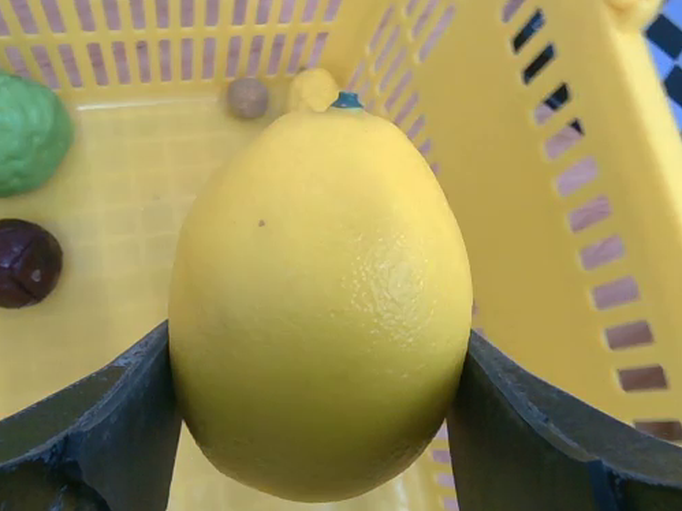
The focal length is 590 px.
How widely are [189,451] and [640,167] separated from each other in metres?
0.282

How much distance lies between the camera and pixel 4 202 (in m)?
0.357

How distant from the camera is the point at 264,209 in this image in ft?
0.347

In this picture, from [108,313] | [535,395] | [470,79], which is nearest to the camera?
[535,395]

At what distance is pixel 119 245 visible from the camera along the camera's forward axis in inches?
14.56

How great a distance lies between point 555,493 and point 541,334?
192 millimetres

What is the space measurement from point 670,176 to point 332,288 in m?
0.146

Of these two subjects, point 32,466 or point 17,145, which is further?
point 17,145

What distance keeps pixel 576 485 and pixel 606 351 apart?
17.2 centimetres

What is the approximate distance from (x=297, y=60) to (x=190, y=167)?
10.3 centimetres

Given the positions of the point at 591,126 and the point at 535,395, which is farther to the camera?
the point at 591,126

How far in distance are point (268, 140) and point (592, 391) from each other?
0.601 ft

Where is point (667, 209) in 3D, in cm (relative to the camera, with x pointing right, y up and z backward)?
(10.6, 1.5, -19.4)

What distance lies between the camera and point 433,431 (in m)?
0.122

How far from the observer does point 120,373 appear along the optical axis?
0.102 m

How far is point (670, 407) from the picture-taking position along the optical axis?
0.658 ft

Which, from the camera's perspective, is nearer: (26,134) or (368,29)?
(26,134)

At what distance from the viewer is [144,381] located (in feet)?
0.337

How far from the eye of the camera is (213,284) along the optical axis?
10.7cm

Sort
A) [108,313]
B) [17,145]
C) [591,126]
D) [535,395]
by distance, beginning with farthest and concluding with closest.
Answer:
[108,313], [17,145], [591,126], [535,395]

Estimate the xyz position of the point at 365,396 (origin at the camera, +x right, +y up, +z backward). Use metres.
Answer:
(0.004, -0.025, -0.106)

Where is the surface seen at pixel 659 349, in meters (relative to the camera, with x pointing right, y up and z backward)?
(0.108, -0.032, -0.203)

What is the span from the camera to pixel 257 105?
404 millimetres
